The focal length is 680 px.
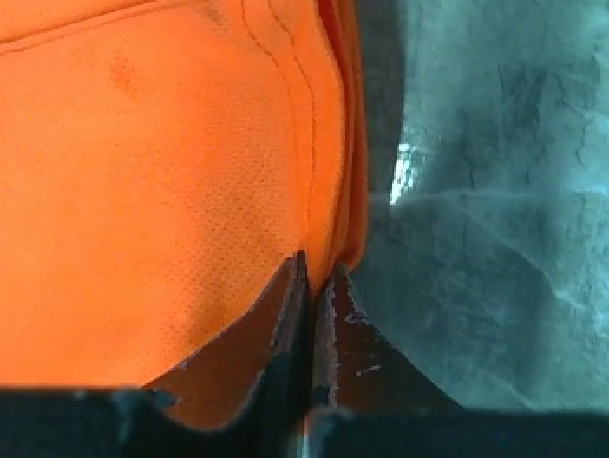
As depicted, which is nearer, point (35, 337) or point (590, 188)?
point (590, 188)

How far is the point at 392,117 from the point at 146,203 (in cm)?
6.0

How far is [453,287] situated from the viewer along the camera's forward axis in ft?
0.48

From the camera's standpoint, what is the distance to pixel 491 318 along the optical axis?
0.478 feet

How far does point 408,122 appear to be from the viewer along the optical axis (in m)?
0.14

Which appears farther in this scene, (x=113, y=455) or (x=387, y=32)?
(x=387, y=32)

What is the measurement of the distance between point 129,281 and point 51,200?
28mm

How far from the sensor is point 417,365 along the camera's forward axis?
15.4 cm

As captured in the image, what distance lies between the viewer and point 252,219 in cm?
15.2

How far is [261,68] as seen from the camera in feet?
0.48

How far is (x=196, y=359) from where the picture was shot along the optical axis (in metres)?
0.09

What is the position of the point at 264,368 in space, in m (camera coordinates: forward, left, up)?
(0.088, 0.005, -0.018)

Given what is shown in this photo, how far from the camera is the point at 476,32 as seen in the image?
134 millimetres

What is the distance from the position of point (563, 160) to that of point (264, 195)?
0.208ft

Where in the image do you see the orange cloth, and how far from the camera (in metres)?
(52, 122), 0.164 metres

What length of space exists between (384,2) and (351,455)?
123 millimetres

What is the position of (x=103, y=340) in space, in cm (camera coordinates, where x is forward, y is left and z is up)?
(17.2, 5.0, -2.7)
